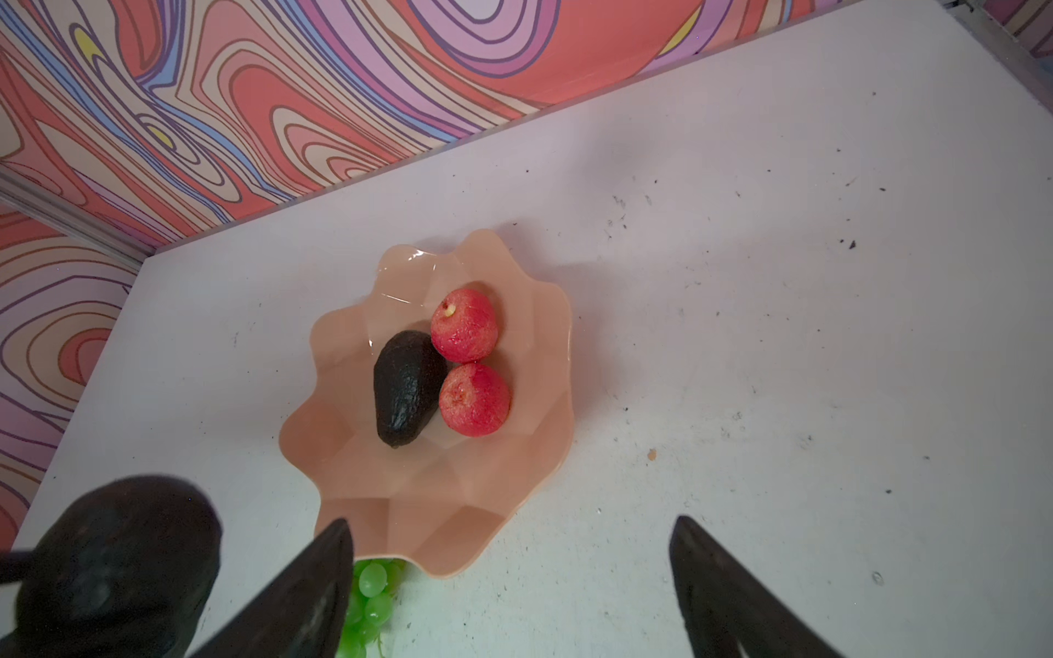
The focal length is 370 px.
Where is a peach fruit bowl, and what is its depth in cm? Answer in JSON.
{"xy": [456, 500], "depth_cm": 27.8}
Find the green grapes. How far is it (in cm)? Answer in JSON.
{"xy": [371, 593], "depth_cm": 25.0}
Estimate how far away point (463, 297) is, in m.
0.295
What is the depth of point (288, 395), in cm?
41.3
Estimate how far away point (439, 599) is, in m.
0.277
